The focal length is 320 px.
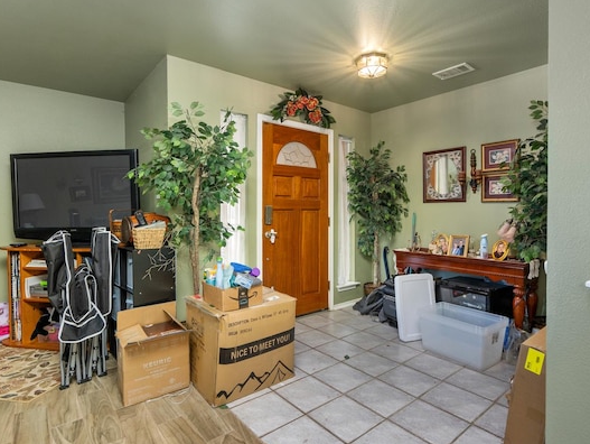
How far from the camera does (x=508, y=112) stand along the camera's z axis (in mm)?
3103

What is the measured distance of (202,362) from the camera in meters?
2.03

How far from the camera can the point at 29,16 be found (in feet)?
6.67

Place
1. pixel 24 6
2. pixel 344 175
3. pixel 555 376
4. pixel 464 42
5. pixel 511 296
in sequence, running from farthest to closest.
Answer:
pixel 344 175 → pixel 511 296 → pixel 464 42 → pixel 24 6 → pixel 555 376

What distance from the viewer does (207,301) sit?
6.98 ft

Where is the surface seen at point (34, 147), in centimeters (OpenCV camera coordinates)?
(-266, -76, 324)

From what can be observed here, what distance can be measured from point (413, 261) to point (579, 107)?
8.23 feet

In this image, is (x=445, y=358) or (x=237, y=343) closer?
(x=237, y=343)

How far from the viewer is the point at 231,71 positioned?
2933 mm

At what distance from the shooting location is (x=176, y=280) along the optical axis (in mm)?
2671

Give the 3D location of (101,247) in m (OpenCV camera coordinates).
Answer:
(-1.26, 0.16, 2.07)

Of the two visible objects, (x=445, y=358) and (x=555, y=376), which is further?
(x=445, y=358)

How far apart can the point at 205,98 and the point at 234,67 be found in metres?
0.38

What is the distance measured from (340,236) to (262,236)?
1176 millimetres

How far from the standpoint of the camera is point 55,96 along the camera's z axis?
10.9 feet

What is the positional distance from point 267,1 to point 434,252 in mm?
2703

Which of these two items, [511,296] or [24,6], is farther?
[511,296]

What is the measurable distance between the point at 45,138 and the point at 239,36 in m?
2.42

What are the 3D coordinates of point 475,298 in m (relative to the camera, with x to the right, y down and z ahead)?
(1.62, 0.69, 2.94)

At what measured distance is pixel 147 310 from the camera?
7.37 ft

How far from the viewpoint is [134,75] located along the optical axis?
2.98 metres

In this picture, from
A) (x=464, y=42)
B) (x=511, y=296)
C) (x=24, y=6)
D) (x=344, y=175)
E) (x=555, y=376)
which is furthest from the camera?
(x=344, y=175)

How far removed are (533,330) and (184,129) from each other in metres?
3.30
